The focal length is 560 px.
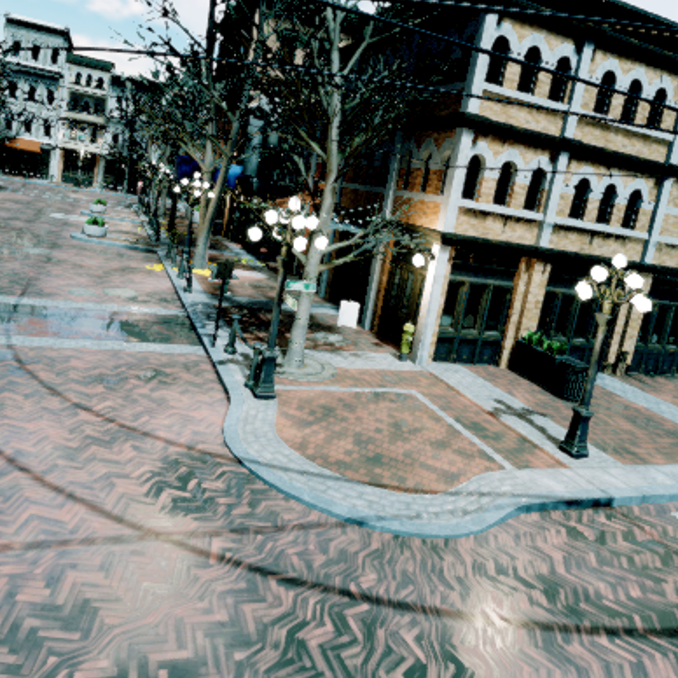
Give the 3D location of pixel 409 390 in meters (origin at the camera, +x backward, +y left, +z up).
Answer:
(-12.40, -1.50, -1.03)

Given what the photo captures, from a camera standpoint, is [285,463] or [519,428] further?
[519,428]

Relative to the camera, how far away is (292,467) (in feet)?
27.9

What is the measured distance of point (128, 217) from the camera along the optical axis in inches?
1331

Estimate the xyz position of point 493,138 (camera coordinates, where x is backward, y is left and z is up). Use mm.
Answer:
(-13366, -3799, 4954)

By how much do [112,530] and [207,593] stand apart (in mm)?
1391

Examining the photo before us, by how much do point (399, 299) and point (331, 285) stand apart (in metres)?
4.75

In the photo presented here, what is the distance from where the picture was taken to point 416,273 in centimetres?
1498

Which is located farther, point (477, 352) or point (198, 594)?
point (477, 352)

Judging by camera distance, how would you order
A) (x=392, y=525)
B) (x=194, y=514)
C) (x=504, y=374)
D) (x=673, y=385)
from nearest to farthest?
(x=194, y=514) → (x=392, y=525) → (x=504, y=374) → (x=673, y=385)

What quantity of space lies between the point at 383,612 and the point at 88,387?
6.32m

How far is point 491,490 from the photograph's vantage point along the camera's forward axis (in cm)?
884

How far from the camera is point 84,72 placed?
49.5 meters

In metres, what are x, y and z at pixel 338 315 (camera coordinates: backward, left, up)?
(-18.18, 0.05, 0.85)

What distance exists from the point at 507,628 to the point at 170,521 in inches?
151

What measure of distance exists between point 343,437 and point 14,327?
7636 millimetres

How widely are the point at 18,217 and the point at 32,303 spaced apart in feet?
53.4

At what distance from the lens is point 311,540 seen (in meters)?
7.08

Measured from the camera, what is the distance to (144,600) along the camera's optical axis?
568cm

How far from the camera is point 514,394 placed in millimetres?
13652

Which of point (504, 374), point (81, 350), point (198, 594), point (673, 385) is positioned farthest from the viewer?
point (673, 385)

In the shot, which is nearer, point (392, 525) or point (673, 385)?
point (392, 525)

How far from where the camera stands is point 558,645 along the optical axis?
6.26 m
